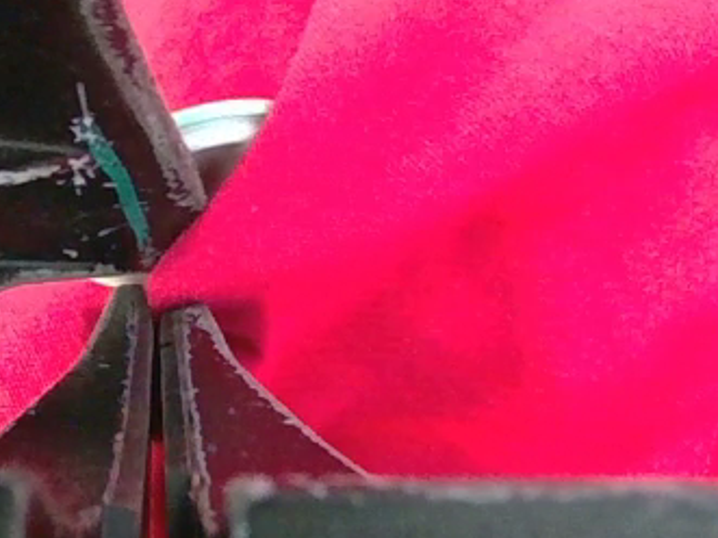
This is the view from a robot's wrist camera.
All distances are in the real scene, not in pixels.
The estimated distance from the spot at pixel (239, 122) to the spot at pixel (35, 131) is 3.8 centimeters.
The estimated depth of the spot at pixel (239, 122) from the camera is 12.8 centimeters.
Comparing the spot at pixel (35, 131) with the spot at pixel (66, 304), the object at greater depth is the spot at pixel (66, 304).
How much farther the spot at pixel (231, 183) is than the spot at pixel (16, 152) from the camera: 3.5 centimeters.
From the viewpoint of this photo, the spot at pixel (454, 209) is 15.3 centimeters away.
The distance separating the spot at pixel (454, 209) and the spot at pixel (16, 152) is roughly 7.7 centimeters.
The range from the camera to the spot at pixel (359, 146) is 14.0 centimeters.
